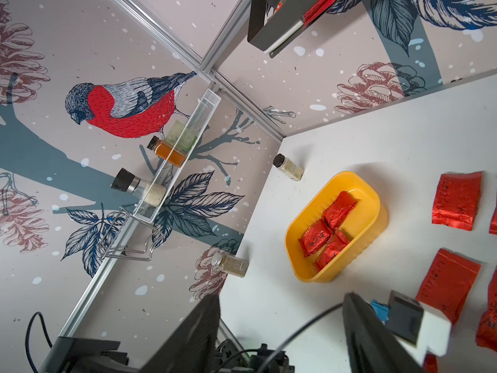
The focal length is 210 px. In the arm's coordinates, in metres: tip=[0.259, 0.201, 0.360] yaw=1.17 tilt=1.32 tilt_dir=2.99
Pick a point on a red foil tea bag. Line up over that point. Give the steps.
Red foil tea bag: at (459, 187)
Spot straight below the gripper: (461, 367)
Offset right in the image ~ 0.114 m
Offset up in the image ~ 0.216 m
Image right, in the arm's axes = (cos(yaw), sin(yaw)) = (cos(1.17), sin(1.17)) = (0.390, 0.921)
Image up, in the arm's axes = (-sin(yaw), cos(yaw)) = (-0.921, 0.390)
Move = offset right * image right + offset up * image up = 0.114 * (0.390, 0.921) + 0.216 * (-0.921, 0.390) = (-0.154, 0.189) m
Goal = tip + move = (0.259, 0.201) + (-0.154, 0.189) = (0.105, 0.390) m
Distance to move = sqrt((-0.154)**2 + 0.189**2) = 0.244 m
Lined up before moving (within 0.02 m)? 0.244 >= 0.02, so no
